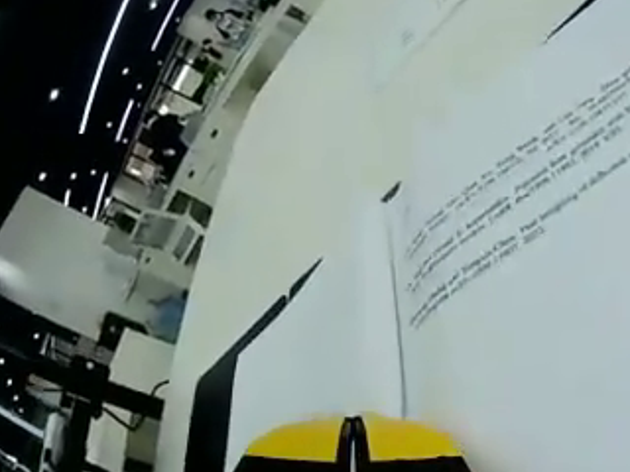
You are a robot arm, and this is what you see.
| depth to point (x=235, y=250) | 44.8 centimeters |
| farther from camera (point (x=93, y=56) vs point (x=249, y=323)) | point (x=93, y=56) |
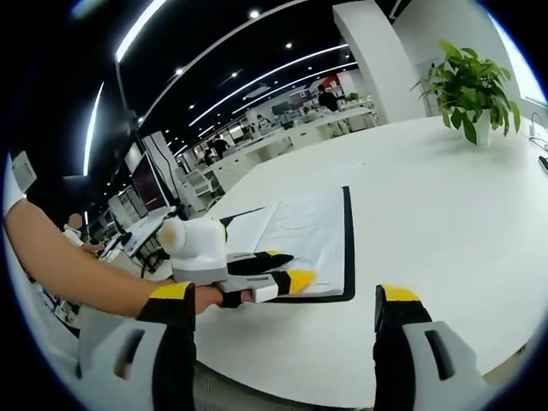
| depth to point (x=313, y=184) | 56.0 centimeters |
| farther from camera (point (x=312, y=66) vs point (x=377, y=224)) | point (x=312, y=66) |
